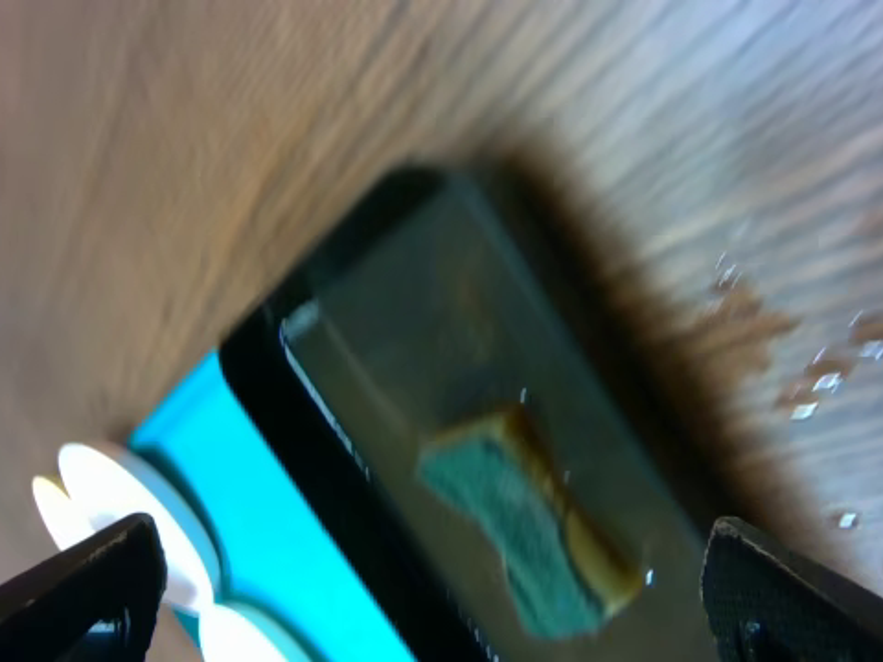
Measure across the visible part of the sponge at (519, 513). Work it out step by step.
Physical size ≈ 9.6 cm
Edges: (457, 428), (601, 626)
Size in the image = √((601 − 457)² + (626 − 428)²) = 245 px
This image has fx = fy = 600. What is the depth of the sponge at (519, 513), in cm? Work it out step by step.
Depth = focal length × physical size ÷ size in the image = 600 × 9.6 ÷ 245 = 23.5 cm
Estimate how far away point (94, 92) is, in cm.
33.6
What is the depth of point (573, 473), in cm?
24.0
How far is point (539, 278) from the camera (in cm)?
18.3
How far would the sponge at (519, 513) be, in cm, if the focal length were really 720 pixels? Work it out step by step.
Depth = focal length × physical size ÷ size in the image = 720 × 9.6 ÷ 245 = 28.2 cm
